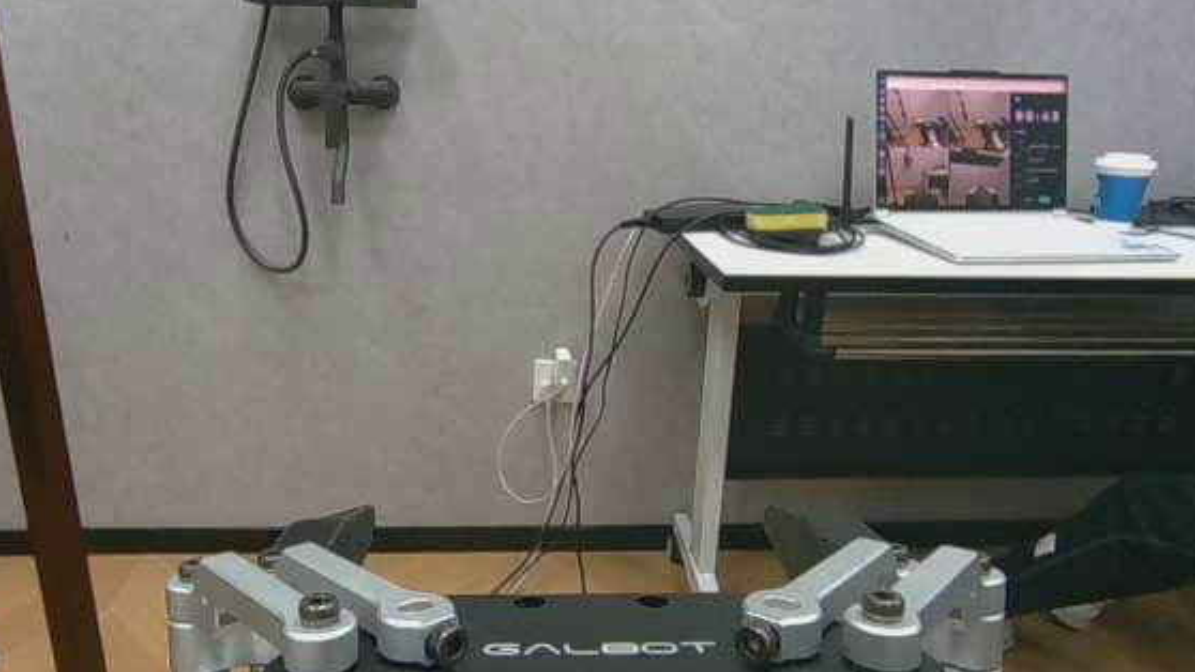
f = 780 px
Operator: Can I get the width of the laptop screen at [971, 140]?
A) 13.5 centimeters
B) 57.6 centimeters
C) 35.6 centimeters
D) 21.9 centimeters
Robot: D
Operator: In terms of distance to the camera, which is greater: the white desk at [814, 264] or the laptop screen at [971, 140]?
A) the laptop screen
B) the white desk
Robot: A
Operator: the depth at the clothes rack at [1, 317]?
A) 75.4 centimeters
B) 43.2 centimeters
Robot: A
